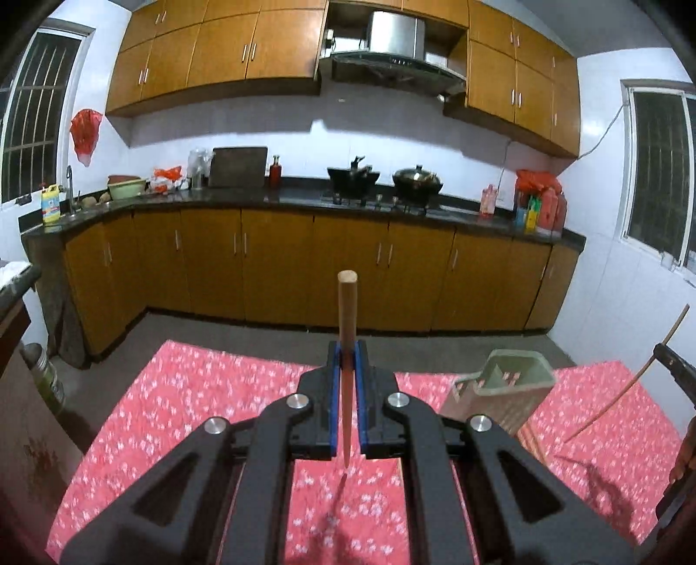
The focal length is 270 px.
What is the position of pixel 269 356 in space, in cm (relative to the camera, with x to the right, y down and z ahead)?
(-41.3, 38.9, 134.7)

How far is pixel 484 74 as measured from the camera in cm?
113.5

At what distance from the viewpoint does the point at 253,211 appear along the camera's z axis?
4.150ft

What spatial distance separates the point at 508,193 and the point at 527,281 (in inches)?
31.53

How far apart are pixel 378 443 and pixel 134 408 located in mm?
414

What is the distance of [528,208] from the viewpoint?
1.720 m

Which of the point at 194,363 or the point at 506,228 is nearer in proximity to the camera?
the point at 194,363

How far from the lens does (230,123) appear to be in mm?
1539

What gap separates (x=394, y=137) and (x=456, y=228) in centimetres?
82.3

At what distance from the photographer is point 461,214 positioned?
1600 mm

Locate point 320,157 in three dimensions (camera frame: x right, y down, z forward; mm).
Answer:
(-183, -870, 1689)

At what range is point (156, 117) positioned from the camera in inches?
56.31

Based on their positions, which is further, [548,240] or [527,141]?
[527,141]

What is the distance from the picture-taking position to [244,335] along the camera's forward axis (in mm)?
1479

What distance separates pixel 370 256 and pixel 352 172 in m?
0.473

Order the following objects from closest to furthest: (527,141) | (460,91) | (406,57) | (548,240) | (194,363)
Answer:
(194,363) < (406,57) < (460,91) < (548,240) < (527,141)

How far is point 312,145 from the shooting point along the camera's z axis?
1654mm
